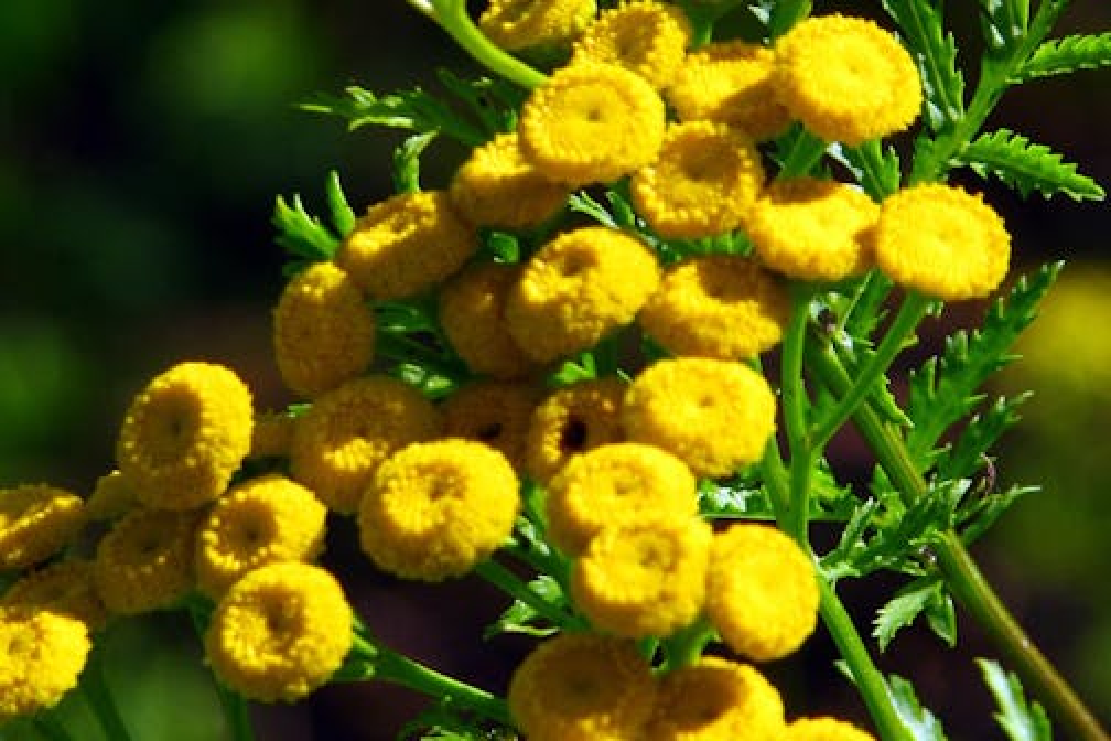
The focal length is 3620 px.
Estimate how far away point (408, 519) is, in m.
0.228
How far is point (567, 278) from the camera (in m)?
0.232
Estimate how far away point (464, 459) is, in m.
0.228
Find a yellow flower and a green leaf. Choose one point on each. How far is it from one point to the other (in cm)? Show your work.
Yellow flower: pixel (439, 508), depth: about 22.6 cm
Green leaf: pixel (1026, 166), depth: about 26.3 cm
Difference in the image plane: about 4.8 cm
Depth difference = 26.3 - 22.6 = 3.7 cm
Straight-line distance = sqrt(difference in the image plane^2 + depth difference^2) = sqrt(4.8^2 + 3.7^2) = 6.1 cm
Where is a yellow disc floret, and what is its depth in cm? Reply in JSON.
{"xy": [281, 631], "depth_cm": 22.9}
